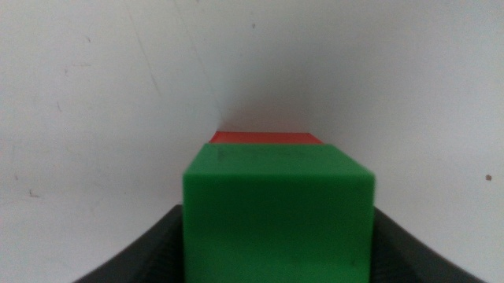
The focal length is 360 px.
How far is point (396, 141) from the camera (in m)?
0.187
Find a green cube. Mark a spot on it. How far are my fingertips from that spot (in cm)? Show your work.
Where the fingertips would meet: at (272, 235), depth ~ 11.9 cm
Green cube: at (279, 196), depth ~ 9.5 cm
Ahead = object depth - fingertip depth = 9.5 - 11.9 = -2.4 cm
Right of the fingertips ~ 0.1 cm
Down from the fingertips ~ -1.7 cm
Total distance = sqrt(ahead**2 + right**2 + down**2) = sqrt((-2.4)**2 + 0.1**2 + (-1.7)**2) = 2.9 cm
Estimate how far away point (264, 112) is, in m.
0.183
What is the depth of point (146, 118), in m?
0.181
